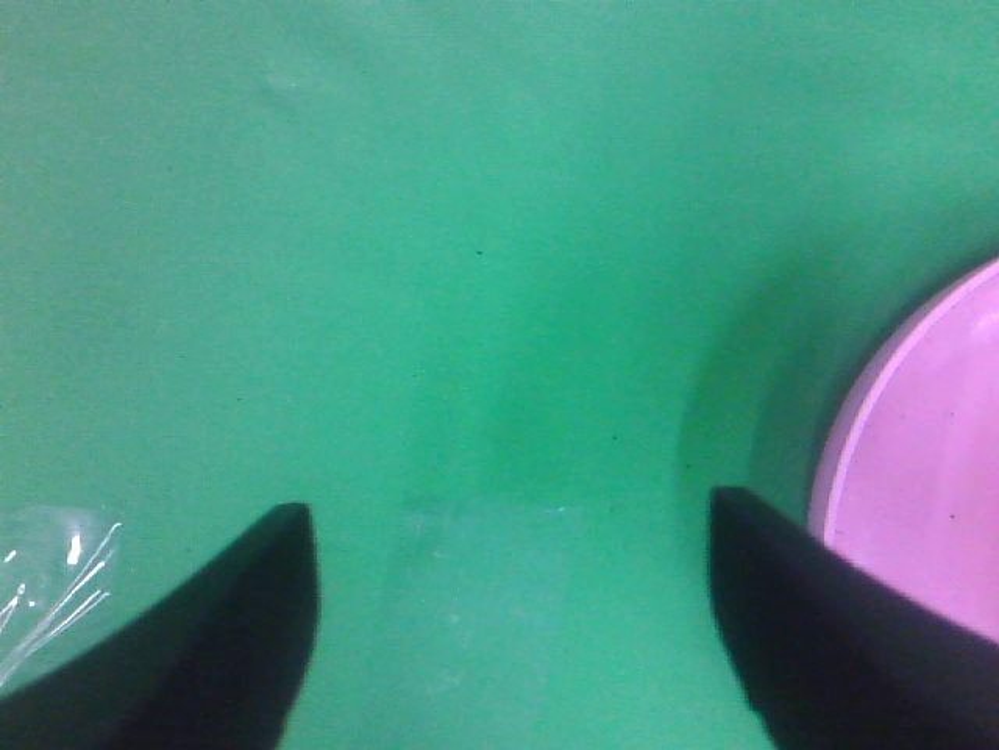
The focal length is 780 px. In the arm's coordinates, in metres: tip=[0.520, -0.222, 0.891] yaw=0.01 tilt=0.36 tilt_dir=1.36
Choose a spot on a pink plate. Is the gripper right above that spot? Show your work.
Pink plate: at (907, 483)
Spot straight below the gripper: (457, 439)
Gap right in the picture ≈ 0.143 m
Gap up in the picture ≈ -0.013 m
Picture right, in the arm's axes = (cos(yaw), sin(yaw)) = (cos(0.01), sin(0.01)) = (1.000, 0.010)
Picture up, in the arm's axes = (-sin(yaw), cos(yaw)) = (-0.010, 1.000)
Move = gap right * picture right + gap up * picture up = 0.143 * (1.000, 0.010) + (-0.013) * (-0.010, 1.000) = (0.143, -0.012) m
Goal = tip + move = (0.520, -0.222) + (0.143, -0.012) = (0.663, -0.234) m
Distance to move = sqrt(0.143^2 + (-0.012)^2) = 0.144 m
Lined up (within 0.02 m)? 0.144 >= 0.02, so no
